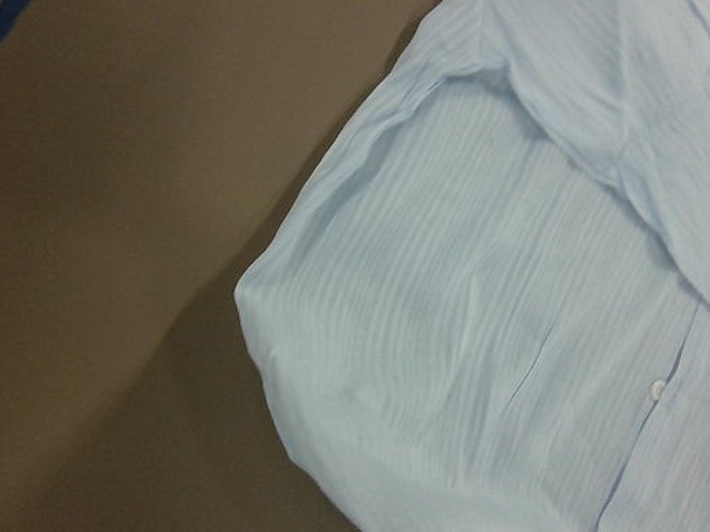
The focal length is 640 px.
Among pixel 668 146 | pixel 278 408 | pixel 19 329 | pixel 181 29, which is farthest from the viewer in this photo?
pixel 668 146

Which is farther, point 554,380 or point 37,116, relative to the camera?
point 554,380

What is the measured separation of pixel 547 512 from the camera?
0.359 m

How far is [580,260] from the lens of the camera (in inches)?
14.83

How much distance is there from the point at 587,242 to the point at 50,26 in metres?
0.309

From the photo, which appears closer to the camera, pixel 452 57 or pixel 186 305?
pixel 186 305

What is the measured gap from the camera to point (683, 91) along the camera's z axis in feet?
1.307

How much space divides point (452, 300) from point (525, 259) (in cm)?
5.1

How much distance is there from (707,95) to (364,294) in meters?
0.258

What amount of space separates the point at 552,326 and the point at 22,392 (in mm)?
278

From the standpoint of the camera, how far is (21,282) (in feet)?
0.961

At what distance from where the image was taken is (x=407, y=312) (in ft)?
1.131

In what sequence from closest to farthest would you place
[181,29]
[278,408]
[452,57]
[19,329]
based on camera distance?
1. [278,408]
2. [19,329]
3. [181,29]
4. [452,57]

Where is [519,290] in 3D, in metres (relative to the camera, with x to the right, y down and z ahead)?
(0.094, 0.014, 0.364)

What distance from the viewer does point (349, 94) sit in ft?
1.114

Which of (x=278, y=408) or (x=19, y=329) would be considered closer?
(x=278, y=408)

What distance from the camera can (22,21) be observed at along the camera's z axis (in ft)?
0.972

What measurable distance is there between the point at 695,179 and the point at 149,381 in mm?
342

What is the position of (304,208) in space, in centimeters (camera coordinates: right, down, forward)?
(-2.6, -3.0, 33.0)

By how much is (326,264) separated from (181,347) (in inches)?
3.27

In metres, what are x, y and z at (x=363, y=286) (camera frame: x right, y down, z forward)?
(0.004, 0.011, 0.338)

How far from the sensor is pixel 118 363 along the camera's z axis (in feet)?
0.996

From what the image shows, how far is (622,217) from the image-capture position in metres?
0.386
